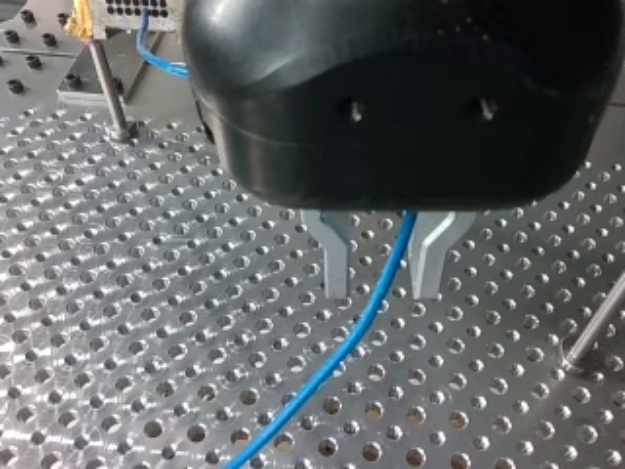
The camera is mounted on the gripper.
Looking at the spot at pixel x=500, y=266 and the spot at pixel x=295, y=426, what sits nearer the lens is the spot at pixel x=295, y=426.
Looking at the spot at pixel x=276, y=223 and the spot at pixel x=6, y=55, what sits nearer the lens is the spot at pixel x=276, y=223.
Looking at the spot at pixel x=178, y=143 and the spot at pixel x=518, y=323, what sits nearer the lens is the spot at pixel x=518, y=323.
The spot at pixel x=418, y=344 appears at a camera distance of 12.0 inches.
